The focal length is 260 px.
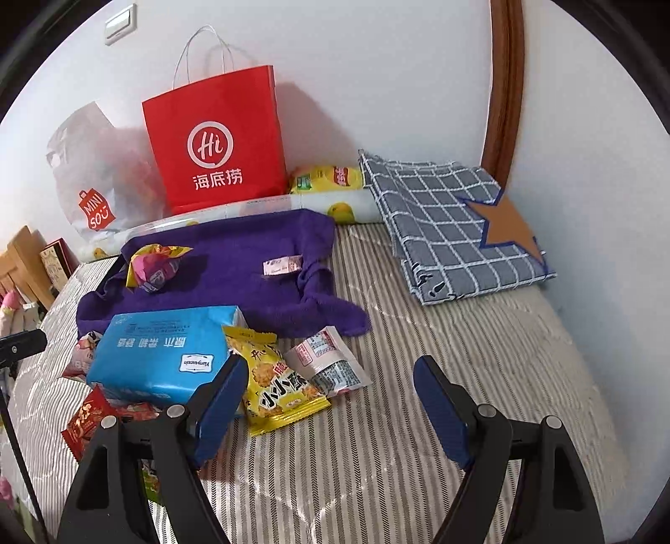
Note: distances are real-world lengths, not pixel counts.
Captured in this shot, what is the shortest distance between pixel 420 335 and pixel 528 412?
145 mm

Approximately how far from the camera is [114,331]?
0.181 metres

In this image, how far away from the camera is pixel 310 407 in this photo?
0.588ft

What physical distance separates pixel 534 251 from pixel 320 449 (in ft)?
1.291

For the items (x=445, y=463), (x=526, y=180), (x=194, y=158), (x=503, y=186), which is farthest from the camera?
(x=503, y=186)

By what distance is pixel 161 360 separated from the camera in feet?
0.537

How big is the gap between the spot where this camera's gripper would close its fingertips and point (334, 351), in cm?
8.4

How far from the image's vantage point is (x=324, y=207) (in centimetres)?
38.7

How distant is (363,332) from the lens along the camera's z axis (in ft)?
0.836

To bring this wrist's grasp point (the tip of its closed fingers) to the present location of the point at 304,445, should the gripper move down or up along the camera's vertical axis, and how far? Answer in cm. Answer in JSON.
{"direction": "down", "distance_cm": 8.5}

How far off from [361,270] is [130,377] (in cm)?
28.4

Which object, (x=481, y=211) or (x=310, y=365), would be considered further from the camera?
(x=481, y=211)

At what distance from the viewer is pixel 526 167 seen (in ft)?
1.240

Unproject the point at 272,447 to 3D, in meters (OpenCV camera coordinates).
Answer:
(-0.047, 0.123, 0.173)

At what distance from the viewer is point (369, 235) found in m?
0.393

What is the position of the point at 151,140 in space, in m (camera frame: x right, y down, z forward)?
(-0.307, -0.258, 0.304)

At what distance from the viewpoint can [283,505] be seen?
138 mm

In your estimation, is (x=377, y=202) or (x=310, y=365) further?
(x=377, y=202)

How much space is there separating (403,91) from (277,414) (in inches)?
21.93

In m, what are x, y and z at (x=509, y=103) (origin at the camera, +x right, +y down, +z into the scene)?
(0.376, -0.395, 0.333)

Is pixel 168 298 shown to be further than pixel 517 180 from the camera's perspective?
No

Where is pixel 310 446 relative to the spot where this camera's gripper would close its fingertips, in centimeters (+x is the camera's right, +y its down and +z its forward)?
(-1.7, 8.5, 4.6)

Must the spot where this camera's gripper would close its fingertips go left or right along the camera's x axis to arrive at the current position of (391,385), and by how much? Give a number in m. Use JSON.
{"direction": "right", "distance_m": 0.052}

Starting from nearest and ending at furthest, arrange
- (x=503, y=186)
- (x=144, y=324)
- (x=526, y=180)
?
(x=144, y=324)
(x=526, y=180)
(x=503, y=186)

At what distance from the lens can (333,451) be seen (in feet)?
0.564

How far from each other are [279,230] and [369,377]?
25.9 cm

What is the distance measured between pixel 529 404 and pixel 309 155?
0.543m
